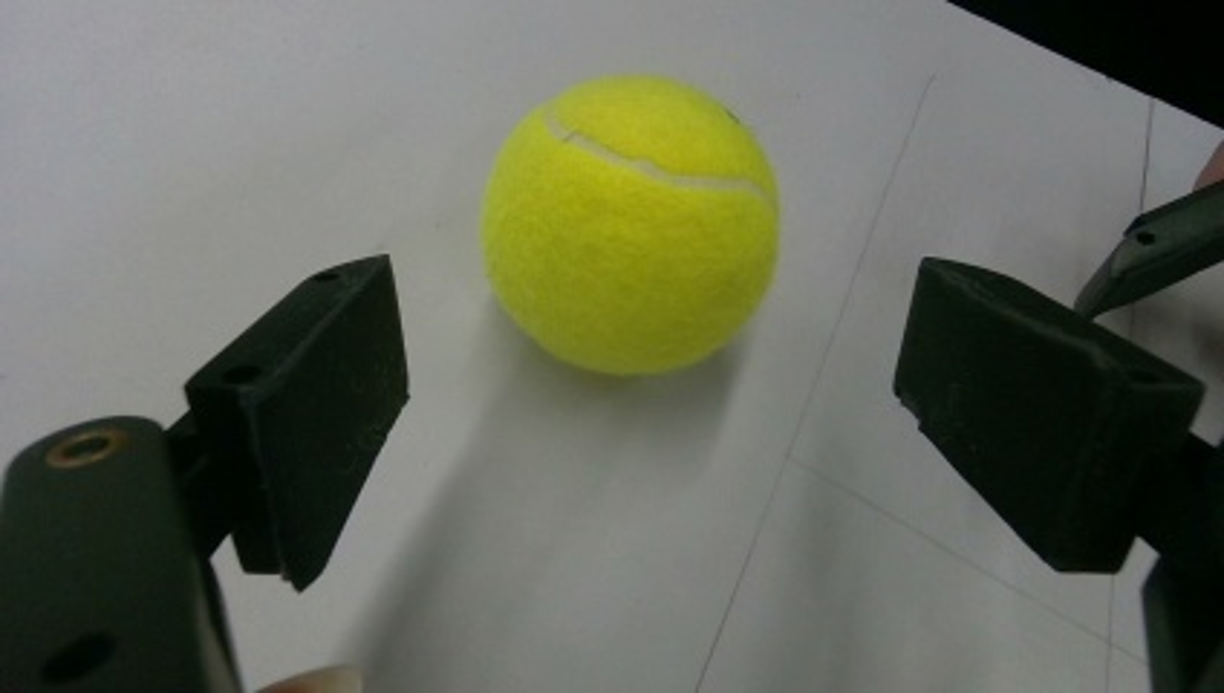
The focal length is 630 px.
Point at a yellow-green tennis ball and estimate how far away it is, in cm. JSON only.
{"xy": [630, 194], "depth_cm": 11.1}
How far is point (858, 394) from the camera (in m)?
0.178
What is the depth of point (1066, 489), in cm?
7.0
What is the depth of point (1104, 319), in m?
0.210
